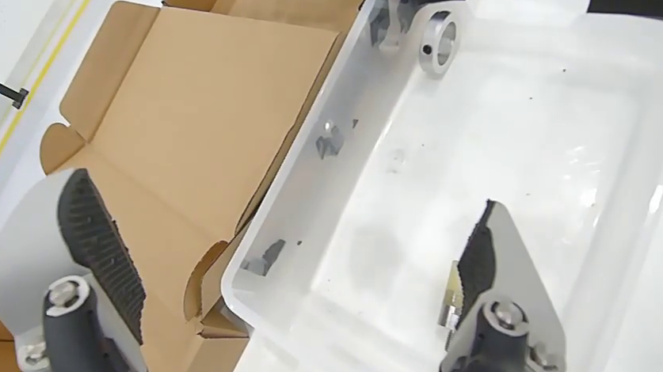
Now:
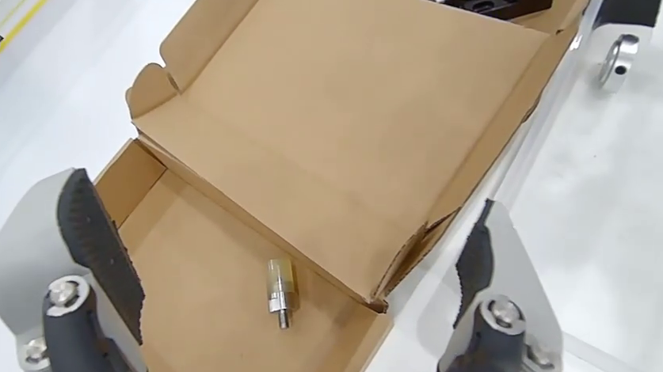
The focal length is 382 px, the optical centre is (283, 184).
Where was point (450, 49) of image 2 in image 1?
[275, 65]
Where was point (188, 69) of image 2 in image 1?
[90, 121]
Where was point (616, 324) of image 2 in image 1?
[437, 320]
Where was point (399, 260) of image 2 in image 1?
[196, 283]
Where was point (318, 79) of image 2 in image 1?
[179, 113]
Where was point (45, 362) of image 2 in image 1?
on the gripper
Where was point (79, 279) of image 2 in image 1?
on the gripper
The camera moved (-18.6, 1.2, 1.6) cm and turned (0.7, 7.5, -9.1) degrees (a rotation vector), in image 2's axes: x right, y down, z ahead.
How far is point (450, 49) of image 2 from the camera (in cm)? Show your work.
Same point in image 1: (275, 65)
Lens distortion: small
Without the rotation = (275, 65) rotated by (-0.7, -7.5, 9.1) degrees = (244, 65)
Parallax in x = 244 - 450 = -206 px
Pixels from centre = 244 - 283 = -39 px
Depth = (focal length × move right - pixels from centre × move ahead) / parallax = (382 × (-18.6) - (-39) × 1.6) / (-206) = (-7105.2 - (-62.4)) / (-206) = -7042.8 / (-206) = 34.2 cm
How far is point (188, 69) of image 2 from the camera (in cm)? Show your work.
Same point in image 1: (90, 121)
Lens distortion: small
Without the rotation = (90, 121) rotated by (-0.7, -7.5, 9.1) degrees = (37, 85)
Parallax in x = 37 - 188 = -151 px
Pixels from centre = 37 - 283 = -246 px
Depth = (focal length × move right - pixels from centre × move ahead) / parallax = (382 × (-18.6) - (-246) × 1.6) / (-151) = (-7105.2 - (-393.6)) / (-151) = -6711.6 / (-151) = 44.4 cm
